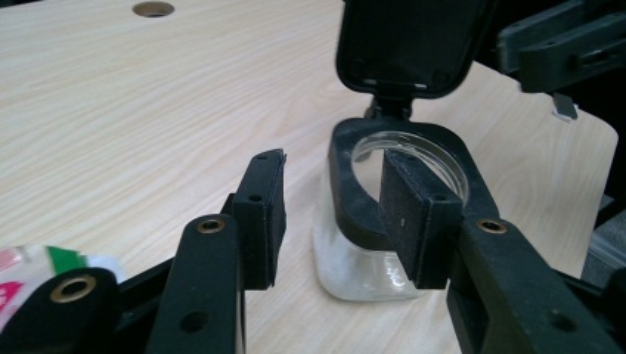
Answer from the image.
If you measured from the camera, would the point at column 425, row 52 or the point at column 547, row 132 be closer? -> the point at column 425, row 52
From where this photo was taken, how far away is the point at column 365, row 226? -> ~13.1 cm
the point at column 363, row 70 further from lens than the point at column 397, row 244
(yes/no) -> yes
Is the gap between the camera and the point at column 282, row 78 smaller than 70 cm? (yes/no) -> yes
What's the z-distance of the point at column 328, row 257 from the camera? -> ~19.3 cm
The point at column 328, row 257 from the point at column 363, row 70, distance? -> ~11.0 cm
